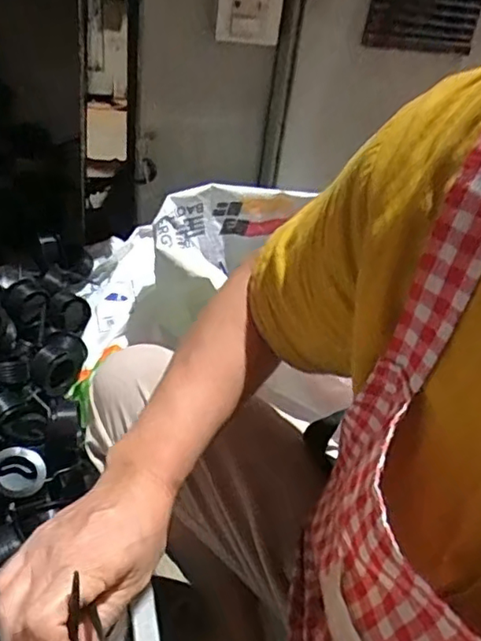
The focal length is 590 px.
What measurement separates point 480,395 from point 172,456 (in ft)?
0.66

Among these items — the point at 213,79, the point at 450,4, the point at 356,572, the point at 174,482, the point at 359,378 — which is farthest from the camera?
the point at 213,79

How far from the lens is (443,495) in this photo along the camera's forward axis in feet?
0.90

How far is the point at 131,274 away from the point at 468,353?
696 mm

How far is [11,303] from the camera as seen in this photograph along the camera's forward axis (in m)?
0.75

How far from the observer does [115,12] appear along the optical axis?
8.517ft

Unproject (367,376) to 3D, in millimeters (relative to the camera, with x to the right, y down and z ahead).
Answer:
(69, 31, 322)

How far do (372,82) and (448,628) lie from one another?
0.82 m

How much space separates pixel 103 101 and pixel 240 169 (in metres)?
1.82

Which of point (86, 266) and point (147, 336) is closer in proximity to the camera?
point (147, 336)

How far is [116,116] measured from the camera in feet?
8.60

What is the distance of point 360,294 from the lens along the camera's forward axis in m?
0.31

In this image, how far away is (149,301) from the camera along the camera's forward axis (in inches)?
34.23

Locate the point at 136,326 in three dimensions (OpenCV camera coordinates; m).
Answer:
(-0.150, 0.008, 0.842)

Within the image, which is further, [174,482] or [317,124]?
[317,124]

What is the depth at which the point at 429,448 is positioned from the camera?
28.4 cm

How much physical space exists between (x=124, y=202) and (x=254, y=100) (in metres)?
0.50

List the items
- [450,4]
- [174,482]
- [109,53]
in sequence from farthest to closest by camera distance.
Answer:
[109,53], [450,4], [174,482]

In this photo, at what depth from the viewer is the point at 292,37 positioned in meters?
0.85

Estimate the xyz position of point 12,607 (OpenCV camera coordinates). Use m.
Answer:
(-0.126, 0.159, 0.310)

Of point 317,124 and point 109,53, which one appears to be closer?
point 317,124

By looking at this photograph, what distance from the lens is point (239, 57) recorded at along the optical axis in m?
1.04

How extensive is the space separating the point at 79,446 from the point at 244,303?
1.205 feet
